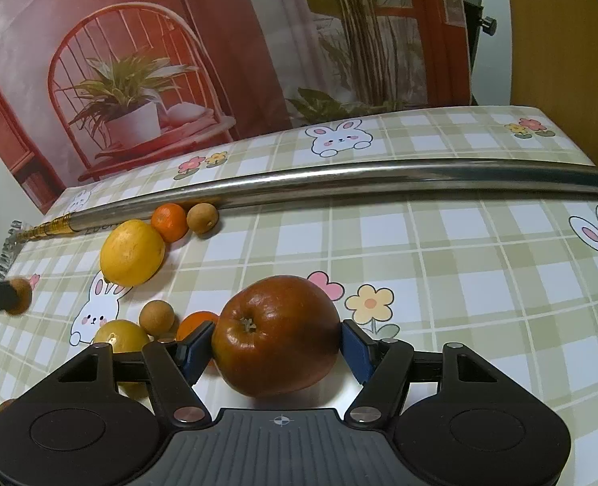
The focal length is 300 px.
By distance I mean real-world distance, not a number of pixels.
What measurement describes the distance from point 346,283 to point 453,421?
15.4 centimetres

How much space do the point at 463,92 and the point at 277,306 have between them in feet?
2.005

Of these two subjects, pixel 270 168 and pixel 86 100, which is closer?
pixel 270 168

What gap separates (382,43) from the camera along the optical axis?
17.63 inches

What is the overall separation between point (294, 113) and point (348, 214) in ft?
1.338

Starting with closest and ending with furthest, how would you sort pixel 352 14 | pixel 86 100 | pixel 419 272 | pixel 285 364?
pixel 285 364 → pixel 419 272 → pixel 352 14 → pixel 86 100

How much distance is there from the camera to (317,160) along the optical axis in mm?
314

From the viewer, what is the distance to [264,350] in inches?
4.39

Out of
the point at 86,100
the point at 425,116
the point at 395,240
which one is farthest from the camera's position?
the point at 86,100

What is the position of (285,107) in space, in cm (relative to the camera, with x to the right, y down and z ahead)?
(-2.4, -27.3, 56.3)

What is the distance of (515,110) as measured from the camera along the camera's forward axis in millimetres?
315

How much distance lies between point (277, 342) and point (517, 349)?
0.145 metres

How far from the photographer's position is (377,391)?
6.5 centimetres

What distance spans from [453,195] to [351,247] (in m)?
0.103

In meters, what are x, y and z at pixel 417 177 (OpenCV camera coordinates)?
(0.096, -0.054, 0.228)

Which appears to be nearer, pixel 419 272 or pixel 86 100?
pixel 419 272

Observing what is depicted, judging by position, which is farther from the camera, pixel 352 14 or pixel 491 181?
pixel 352 14

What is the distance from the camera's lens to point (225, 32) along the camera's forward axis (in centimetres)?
43.9

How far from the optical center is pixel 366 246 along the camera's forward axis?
0.722ft

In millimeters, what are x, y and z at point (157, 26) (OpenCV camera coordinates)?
(-256, -415, 409)

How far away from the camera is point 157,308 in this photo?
19.9 cm

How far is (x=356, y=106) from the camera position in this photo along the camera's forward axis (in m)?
0.550

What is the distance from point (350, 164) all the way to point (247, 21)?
40.1 centimetres
